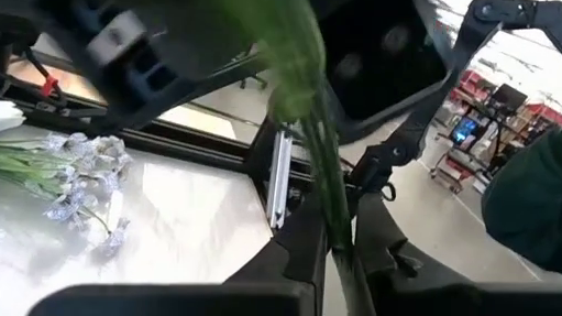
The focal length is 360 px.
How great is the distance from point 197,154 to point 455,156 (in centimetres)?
427.5

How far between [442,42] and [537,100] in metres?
4.870

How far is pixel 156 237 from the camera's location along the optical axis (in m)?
0.374

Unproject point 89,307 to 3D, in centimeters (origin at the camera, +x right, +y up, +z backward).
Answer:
(-1.9, -1.5, -3.6)

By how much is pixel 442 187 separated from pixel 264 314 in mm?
4449

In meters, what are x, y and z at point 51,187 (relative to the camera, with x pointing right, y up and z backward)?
(-0.208, -0.027, -0.330)

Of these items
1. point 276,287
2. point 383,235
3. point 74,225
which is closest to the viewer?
point 276,287

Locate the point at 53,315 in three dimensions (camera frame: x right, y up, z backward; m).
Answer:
(-0.023, -0.016, -0.037)

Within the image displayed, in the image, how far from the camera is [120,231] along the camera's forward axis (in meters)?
0.359

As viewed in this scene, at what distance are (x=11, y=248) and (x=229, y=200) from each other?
24.2 cm

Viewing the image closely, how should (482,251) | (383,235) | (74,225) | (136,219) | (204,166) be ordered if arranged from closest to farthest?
(383,235)
(74,225)
(136,219)
(204,166)
(482,251)

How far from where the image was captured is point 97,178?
370 millimetres

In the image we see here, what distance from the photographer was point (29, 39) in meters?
0.420

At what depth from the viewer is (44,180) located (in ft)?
1.081

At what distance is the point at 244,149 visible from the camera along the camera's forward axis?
590 mm

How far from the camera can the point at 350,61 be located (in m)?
0.116

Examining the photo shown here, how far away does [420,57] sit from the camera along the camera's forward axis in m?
0.110

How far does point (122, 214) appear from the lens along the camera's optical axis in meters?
0.378

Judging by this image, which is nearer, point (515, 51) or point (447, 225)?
point (447, 225)

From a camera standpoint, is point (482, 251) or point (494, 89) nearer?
point (482, 251)

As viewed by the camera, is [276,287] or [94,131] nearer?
[276,287]

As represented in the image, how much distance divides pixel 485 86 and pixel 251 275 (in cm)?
512.8

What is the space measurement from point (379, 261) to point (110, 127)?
1.503ft
